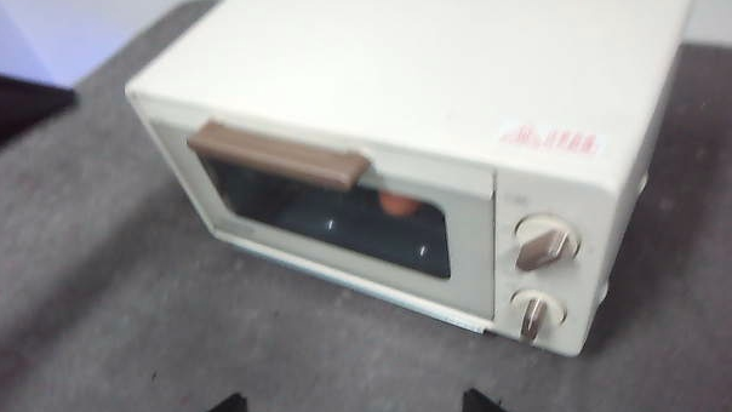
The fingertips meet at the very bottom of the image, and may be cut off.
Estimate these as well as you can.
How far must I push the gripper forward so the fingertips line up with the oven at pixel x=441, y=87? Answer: ~255 mm
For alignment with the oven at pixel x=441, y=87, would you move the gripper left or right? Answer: right
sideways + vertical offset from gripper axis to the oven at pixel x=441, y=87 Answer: 54 mm to the right and 59 mm up
